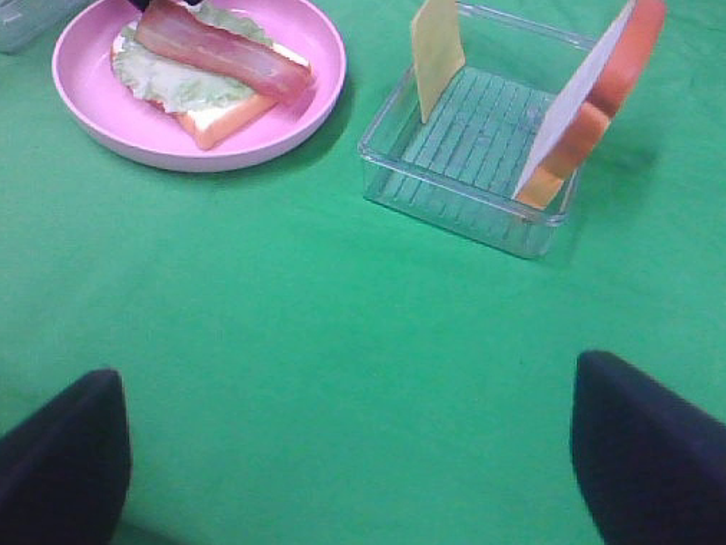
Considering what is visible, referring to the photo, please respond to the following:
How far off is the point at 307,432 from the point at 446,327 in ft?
0.34

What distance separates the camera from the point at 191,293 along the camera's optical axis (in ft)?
1.36

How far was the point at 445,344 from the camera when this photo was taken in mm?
411

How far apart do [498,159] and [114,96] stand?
0.28 m

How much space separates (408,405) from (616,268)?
0.553ft

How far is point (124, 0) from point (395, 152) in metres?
0.25

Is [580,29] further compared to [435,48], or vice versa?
[580,29]

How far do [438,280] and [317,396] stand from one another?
0.351 feet

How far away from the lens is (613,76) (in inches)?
15.24

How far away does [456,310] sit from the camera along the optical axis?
42.6 centimetres

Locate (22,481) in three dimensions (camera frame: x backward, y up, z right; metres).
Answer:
(-0.084, -0.024, -0.039)

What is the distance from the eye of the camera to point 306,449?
36.7 centimetres

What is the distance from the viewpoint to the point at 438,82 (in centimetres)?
52.9

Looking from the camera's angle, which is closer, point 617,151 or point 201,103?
point 201,103

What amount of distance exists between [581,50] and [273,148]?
250mm

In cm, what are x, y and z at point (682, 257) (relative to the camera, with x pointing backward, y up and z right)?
(-46.9, 1.0, 20.4)

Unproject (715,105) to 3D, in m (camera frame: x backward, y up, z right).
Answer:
(-0.567, 0.131, 0.275)

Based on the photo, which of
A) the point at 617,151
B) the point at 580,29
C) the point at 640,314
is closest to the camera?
the point at 640,314

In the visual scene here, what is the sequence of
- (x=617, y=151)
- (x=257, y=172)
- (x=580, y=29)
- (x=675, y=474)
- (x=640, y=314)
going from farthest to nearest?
(x=580, y=29) > (x=617, y=151) > (x=257, y=172) > (x=640, y=314) > (x=675, y=474)

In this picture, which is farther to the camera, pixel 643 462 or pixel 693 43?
pixel 693 43

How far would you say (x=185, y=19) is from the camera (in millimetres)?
498

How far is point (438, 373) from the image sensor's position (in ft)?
1.31

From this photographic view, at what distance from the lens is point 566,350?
1.370ft
